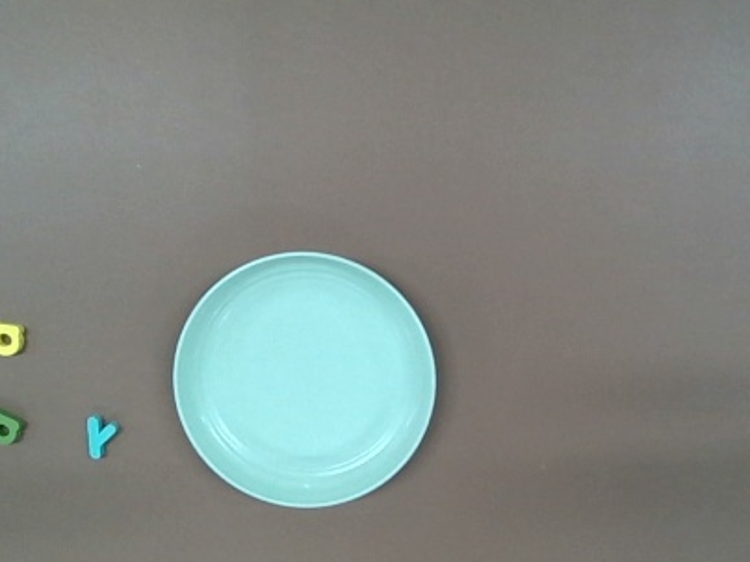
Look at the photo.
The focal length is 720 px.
The real width of the blue plate is roughly 20 cm.
